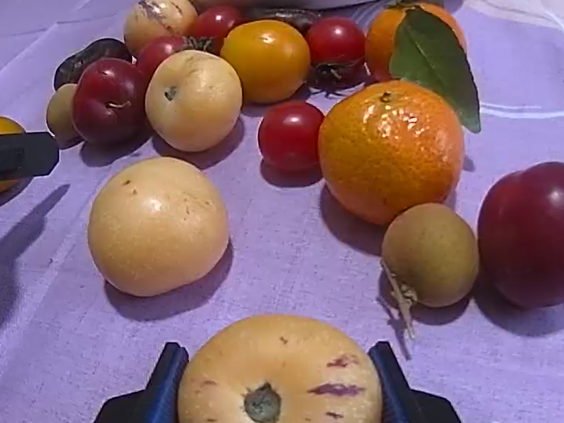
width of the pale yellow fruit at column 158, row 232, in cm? roughly 4.4 cm
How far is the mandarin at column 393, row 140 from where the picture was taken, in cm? roughly 13.4 cm
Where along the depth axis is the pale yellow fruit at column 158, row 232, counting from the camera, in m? roughly 0.135 m
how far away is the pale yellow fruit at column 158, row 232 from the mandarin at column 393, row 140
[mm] roughly 72 mm
